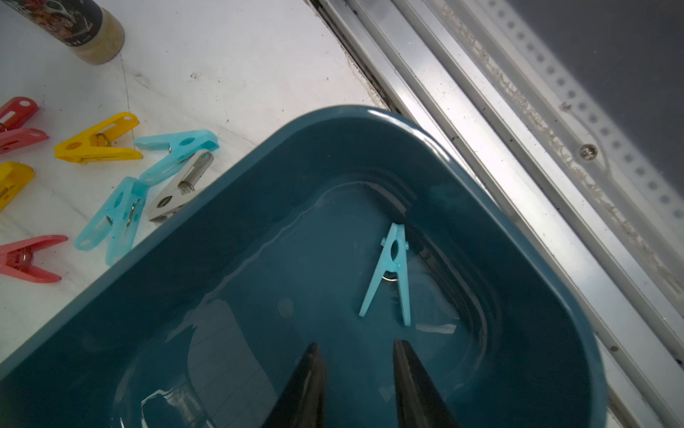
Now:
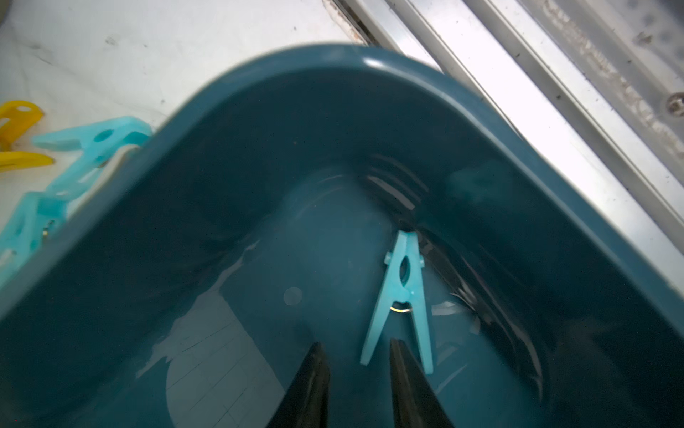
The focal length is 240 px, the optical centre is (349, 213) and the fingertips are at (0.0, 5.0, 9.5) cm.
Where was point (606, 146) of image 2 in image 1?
[542, 177]
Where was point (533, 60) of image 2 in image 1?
[493, 114]
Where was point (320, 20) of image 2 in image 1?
[345, 74]
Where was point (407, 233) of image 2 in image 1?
[398, 225]
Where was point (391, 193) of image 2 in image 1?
[388, 198]
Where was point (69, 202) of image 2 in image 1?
[151, 187]
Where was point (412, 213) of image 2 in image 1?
[402, 213]
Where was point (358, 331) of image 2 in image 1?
[359, 294]
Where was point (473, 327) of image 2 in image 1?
[441, 294]
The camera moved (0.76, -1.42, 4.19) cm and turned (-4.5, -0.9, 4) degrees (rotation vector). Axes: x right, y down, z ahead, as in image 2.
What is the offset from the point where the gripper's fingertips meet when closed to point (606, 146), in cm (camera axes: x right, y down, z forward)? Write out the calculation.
In image 1: (542, 177)
Lens distortion: small
With the camera's turn undone = (542, 177) rotated by (4.5, 0.9, -4) degrees = (548, 143)
Parallax in x = 548 - 606 = -58 px
Pixels from centre = 548 - 349 = 199 px
Depth = (focal length × move right - pixels from centre × move ahead) / parallax = (240 × 0.76 - 199 × 4.19) / (-58) = (182.4 - 833.81) / (-58) = -651.41 / (-58) = 11.2 cm
Right of the camera = (x - centre x) × depth / focal length = (606 - 349) × 11.2 / 240 = 12.0 cm
Down from the camera = (y - centre y) × depth / focal length = (146 - 213) × 11.2 / 240 = -3.1 cm
Offset = (right, down, depth) - fingertips = (12.0, -3.1, 11.2) - (0.0, 5.0, 9.5) = (12.0, -8.1, 1.7) cm
If I closed now, would that point be between the fingertips? no
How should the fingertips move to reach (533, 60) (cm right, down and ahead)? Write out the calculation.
In image 1: (493, 114)
Lens distortion: small
With the camera's turn undone = (493, 114) rotated by (4.5, 0.9, -4) degrees = (496, 79)
Parallax in x = 496 - 533 = -37 px
Pixels from centre = 496 - 349 = 147 px
Depth = (focal length × move right - pixels from centre × move ahead) / parallax = (240 × 0.76 - 147 × 4.19) / (-37) = (182.4 - 615.93) / (-37) = -433.53 / (-37) = 11.7 cm
Right of the camera ≈ 8.9 cm
Down from the camera ≈ -7.0 cm
Offset = (right, down, depth) - fingertips = (8.9, -7.0, 11.7) - (0.0, 5.0, 9.5) = (8.9, -12.0, 2.2) cm
If I closed now, would that point be between the fingertips? no
